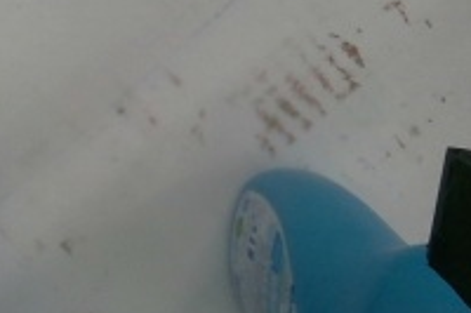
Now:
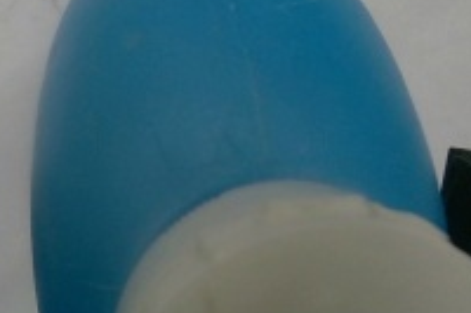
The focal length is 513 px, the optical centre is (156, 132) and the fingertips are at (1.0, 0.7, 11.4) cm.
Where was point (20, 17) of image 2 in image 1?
[172, 146]
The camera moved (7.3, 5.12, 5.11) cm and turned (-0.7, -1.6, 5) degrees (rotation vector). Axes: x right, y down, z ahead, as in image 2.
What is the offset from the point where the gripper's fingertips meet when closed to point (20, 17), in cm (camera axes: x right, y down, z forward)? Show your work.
In image 1: (172, 146)
Lens distortion: small
Corrected for the turn = (172, 146) rotated by (0.7, 1.6, -5) degrees = (187, 138)
Shift in x = 187 - 20 = 167 px
Pixels from centre = 187 - 156 = 31 px
Depth = (focal length * move right - pixels from centre * move ahead) / shift = (513 * 7.3 - 31 * 5.11) / 167 = (3744.9 - 158.41) / 167 = 3586.49 / 167 = 21.5 cm
Right of the camera = (x - centre x) * depth / focal length = (20 - 156) * 21.5 / 513 = -5.7 cm
Down from the camera = (y - centre y) * depth / focal length = (17 - 132) * 21.5 / 513 = -4.8 cm
From the fingertips = (right, down, depth) - fingertips = (-5.7, -4.8, 21.5) - (1.0, 0.7, 11.4) = (-6.7, -5.5, 10.1) cm
Would the fingertips close on that exact spot? no
